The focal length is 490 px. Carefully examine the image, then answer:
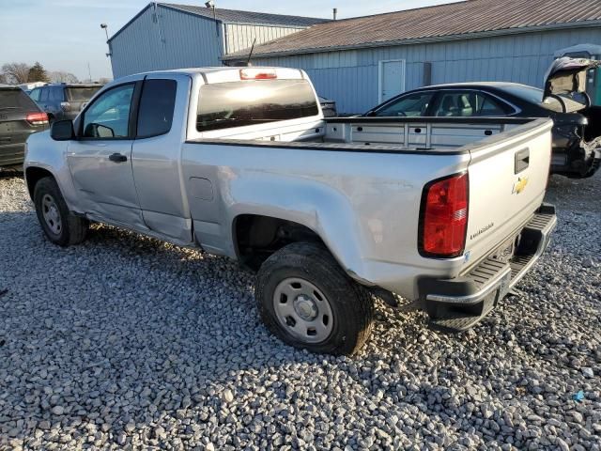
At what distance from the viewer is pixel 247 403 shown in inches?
111

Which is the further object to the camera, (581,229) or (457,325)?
(581,229)

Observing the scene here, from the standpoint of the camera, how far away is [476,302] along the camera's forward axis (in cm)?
259

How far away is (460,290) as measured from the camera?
2568mm

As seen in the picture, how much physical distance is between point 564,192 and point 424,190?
6.07 meters

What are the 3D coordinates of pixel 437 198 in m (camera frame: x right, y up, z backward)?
(0.69, 0.14, -2.47)

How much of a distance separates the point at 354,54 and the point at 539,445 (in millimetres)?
16737

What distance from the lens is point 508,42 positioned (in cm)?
1373

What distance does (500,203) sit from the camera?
2830 mm

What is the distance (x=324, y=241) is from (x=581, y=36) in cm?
1288

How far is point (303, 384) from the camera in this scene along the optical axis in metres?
2.97

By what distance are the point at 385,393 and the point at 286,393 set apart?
1.92 feet

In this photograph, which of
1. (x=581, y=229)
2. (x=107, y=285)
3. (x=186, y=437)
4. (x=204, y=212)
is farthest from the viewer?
(x=581, y=229)

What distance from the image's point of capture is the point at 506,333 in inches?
135

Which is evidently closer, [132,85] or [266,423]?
[266,423]

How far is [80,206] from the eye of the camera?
5125 mm

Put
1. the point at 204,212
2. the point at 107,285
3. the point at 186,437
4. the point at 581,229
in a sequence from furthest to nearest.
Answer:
the point at 581,229 → the point at 107,285 → the point at 204,212 → the point at 186,437

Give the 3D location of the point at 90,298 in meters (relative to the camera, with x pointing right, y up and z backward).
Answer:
(-1.84, -0.64, -4.27)

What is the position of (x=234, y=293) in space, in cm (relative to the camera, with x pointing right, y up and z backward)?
(-58, -59, -426)

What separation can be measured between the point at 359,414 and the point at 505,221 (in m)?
1.44

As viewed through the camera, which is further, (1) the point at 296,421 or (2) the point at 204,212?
(2) the point at 204,212

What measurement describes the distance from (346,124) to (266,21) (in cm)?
2342

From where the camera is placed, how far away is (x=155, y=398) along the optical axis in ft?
9.52
